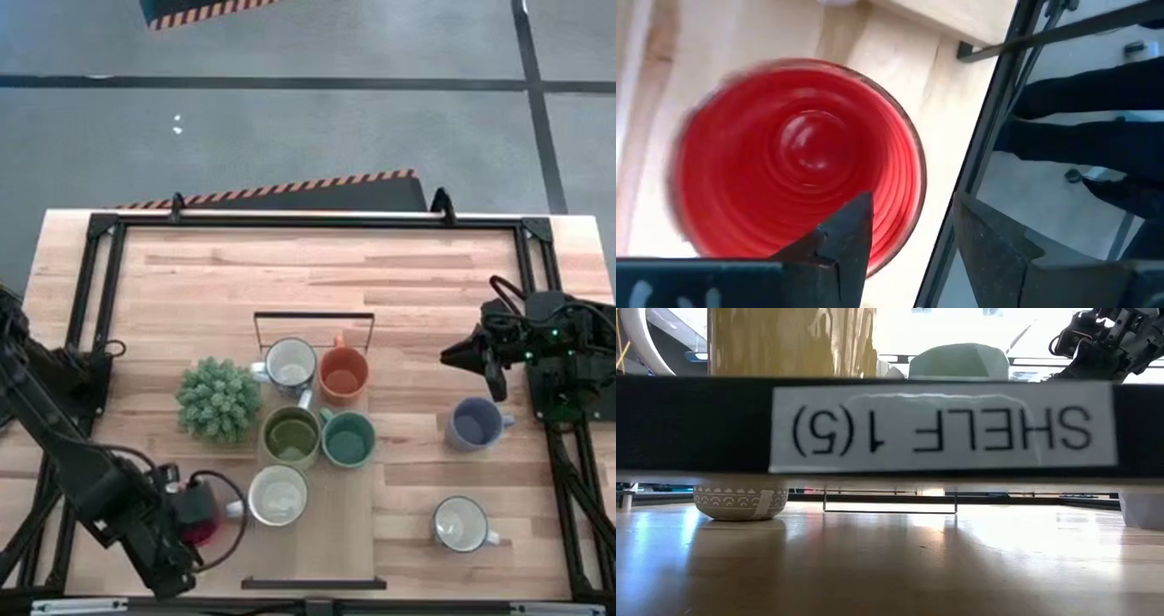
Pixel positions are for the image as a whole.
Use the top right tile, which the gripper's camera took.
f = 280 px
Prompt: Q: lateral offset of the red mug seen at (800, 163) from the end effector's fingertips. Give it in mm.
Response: Probably 70 millimeters to the left.

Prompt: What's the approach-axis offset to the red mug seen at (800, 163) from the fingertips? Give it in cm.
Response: Still 7.2 centimeters.

